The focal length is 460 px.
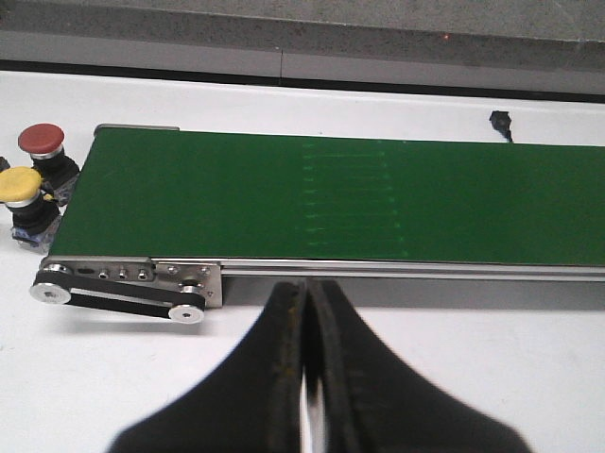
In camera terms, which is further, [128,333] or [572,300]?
[572,300]

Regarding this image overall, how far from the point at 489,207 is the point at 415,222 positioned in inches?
2.91

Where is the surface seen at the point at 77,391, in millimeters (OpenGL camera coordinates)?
(-170, -140, -352)

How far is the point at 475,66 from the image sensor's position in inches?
24.46

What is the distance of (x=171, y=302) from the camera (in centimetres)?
35.5

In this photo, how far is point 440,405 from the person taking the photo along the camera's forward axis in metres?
0.07

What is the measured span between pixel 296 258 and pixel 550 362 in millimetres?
239

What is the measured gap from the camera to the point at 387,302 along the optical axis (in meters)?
0.43

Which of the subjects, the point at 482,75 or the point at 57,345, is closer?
the point at 57,345

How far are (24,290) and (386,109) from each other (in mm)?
458

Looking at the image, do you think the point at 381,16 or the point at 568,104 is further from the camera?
the point at 568,104

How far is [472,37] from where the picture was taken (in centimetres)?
57.9

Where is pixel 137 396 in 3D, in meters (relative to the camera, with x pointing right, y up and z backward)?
(-0.125, -0.145, -0.353)

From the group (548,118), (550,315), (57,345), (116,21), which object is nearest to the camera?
(57,345)

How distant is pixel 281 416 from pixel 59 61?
66.8 centimetres

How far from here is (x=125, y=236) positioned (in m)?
0.36

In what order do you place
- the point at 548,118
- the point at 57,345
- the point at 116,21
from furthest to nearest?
the point at 548,118 > the point at 116,21 > the point at 57,345

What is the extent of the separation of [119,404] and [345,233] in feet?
0.71

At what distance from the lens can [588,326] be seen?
0.43 meters

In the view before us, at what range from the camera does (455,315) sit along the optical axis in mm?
424

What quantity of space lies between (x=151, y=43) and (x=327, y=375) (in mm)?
591

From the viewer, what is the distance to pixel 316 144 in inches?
17.93

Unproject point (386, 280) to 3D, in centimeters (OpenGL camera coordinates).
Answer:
(7.9, -7.2, -44.3)
